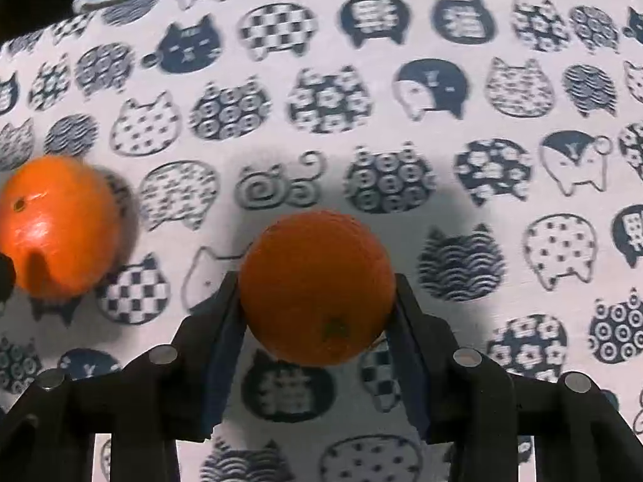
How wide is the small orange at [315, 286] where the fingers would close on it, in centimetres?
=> I'd put it at 4.1 centimetres.
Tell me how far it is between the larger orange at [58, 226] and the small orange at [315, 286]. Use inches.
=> Approximately 4.2 inches.
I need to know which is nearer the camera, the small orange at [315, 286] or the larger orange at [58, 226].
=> It's the small orange.
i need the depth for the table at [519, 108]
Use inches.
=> Roughly 7.1 inches.
